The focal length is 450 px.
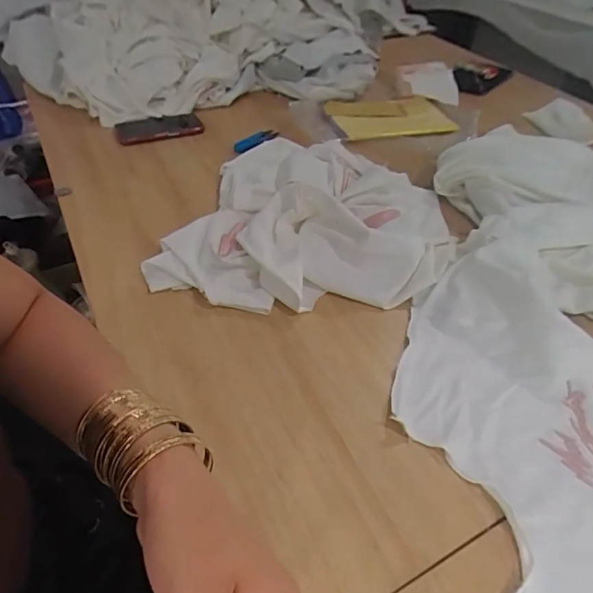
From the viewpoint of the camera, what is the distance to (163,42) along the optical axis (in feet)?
3.187

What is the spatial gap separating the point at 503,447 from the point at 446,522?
10.0cm

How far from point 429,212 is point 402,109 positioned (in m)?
0.466

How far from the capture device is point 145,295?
575 mm

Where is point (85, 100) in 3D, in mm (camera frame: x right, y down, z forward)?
(-437, -407, 932)

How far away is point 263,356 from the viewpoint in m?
0.508

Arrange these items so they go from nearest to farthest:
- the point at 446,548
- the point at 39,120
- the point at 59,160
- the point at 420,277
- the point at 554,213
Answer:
1. the point at 446,548
2. the point at 420,277
3. the point at 554,213
4. the point at 59,160
5. the point at 39,120

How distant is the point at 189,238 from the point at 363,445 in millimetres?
365

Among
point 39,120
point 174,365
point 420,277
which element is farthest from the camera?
point 39,120

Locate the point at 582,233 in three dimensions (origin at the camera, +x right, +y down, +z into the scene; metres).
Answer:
(0.387, -0.086, 0.608)

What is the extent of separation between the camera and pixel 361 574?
1.177 ft

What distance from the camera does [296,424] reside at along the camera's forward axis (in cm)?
45.2

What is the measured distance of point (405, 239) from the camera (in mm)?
558

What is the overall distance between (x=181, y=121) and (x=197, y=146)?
16.8 centimetres

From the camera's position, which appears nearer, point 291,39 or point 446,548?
point 446,548

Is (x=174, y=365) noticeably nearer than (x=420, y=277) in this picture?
Yes

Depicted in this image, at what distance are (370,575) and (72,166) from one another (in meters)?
0.811

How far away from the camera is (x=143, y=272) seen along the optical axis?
23.57 inches

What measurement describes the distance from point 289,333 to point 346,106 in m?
0.692

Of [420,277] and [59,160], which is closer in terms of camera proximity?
[420,277]

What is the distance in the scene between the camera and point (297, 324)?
0.550 metres

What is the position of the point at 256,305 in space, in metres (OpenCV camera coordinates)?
(-0.050, 0.011, 0.557)

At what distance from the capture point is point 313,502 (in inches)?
15.70
